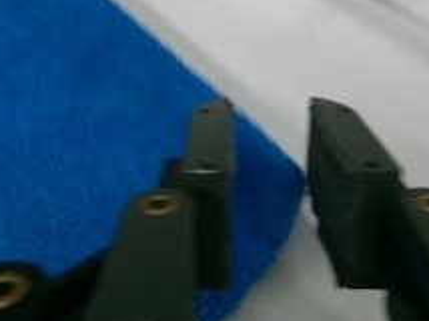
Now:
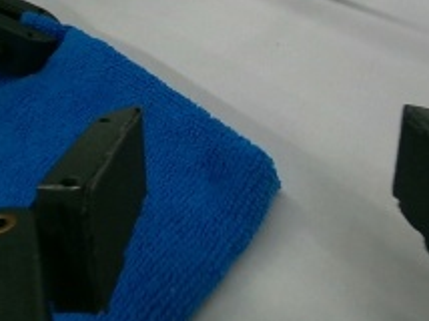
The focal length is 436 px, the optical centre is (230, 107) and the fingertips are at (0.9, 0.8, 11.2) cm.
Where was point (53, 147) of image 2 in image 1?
[45, 121]
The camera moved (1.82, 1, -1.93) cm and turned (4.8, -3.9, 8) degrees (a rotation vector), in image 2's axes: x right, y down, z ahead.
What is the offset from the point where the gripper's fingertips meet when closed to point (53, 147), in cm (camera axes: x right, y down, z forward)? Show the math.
In image 1: (45, 121)
Lens distortion: small
Corrected for the turn = (45, 121) rotated by (-4.8, 3.9, -8) degrees = (84, 180)
Parallax in y = 180 - 147 = 33 px
Pixels from centre = 180 - 107 = 73 px
Depth = (focal length · move down - pixels from centre · move ahead) / parallax = (436 · 1 - 73 · (-1.93)) / 33 = (436 - (-140.89)) / 33 = 576.89 / 33 = 17.5 cm
Right of the camera = (x - centre x) · depth / focal length = (53 - 230) · 17.5 / 436 = -7.1 cm
Down from the camera = (y - centre y) · depth / focal length = (147 - 107) · 17.5 / 436 = 1.6 cm
From the fingertips = (right, down, depth) - fingertips = (-7.1, 1.6, 17.5) - (0.9, 0.8, 11.2) = (-8.0, 0.8, 6.3) cm
Would the fingertips close on that exact spot? no
